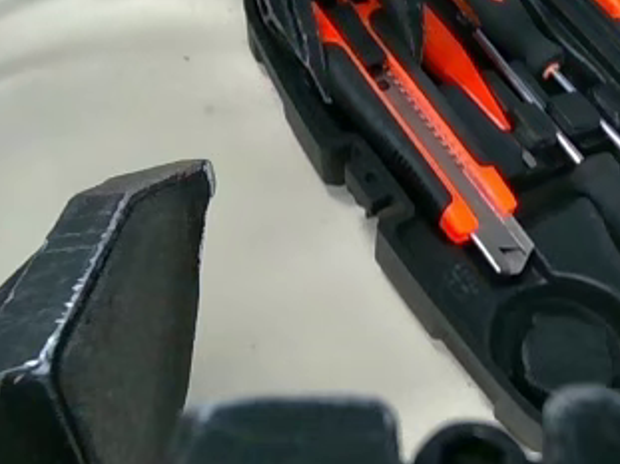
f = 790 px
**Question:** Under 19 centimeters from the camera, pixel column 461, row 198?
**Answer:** No

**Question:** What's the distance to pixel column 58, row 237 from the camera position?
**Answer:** 7.7 centimeters from the camera.

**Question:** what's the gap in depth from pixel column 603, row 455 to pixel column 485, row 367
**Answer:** It's 19.1 centimeters farther away.

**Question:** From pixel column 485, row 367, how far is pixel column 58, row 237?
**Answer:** The distance is about 19.2 centimeters.

